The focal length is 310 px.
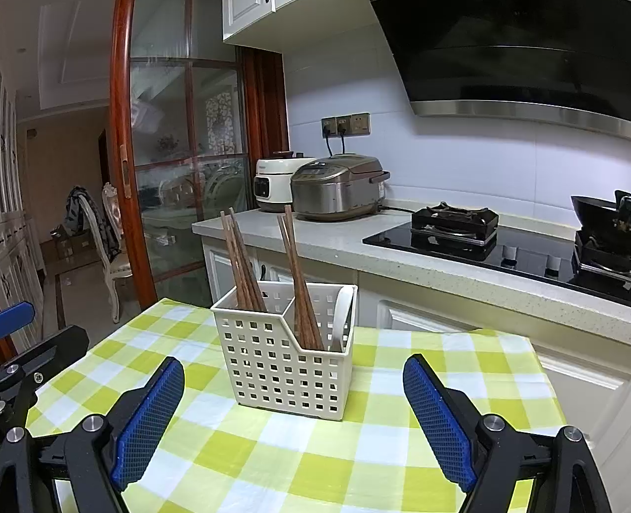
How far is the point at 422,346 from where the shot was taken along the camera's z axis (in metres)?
0.48

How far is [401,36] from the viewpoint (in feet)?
2.51

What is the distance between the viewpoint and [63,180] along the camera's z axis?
3.69 metres

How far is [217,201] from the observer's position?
146.6cm

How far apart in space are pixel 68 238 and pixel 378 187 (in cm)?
541.8

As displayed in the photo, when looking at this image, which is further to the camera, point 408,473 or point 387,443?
point 387,443

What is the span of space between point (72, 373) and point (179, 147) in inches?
44.15

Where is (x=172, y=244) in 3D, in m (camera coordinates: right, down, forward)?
(-0.653, -0.062, 1.301)

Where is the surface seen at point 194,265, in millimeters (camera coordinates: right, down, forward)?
(-590, 39, 1416)

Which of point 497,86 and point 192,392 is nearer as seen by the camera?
point 192,392

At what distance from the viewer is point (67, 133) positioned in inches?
138.54

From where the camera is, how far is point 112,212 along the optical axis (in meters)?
2.68

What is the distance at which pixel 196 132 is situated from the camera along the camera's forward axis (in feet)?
4.24

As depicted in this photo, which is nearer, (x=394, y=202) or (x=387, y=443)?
(x=387, y=443)

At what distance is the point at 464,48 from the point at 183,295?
5.032ft

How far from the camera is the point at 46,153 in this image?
130.13 inches

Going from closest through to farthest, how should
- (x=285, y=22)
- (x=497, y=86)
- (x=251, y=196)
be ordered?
(x=497, y=86), (x=285, y=22), (x=251, y=196)

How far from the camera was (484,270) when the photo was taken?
53.6cm

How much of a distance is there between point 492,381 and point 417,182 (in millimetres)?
907

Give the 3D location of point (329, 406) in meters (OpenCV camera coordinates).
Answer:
(0.019, 0.173, 0.327)

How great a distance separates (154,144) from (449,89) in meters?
1.17

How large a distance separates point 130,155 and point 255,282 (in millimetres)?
1042

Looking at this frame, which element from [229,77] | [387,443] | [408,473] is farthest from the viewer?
[229,77]
